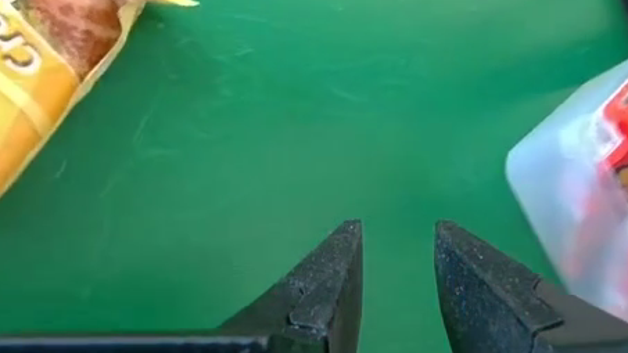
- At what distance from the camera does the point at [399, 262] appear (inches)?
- Looks like 8.7 in.
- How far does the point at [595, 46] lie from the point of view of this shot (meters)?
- Estimated at 0.381 m.
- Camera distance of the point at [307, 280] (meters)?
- About 0.074 m from the camera.
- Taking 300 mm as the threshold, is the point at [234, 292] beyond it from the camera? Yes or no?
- no
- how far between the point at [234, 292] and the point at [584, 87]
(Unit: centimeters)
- 31.3 cm or so.
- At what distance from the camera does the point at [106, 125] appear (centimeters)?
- About 17.1 cm from the camera.
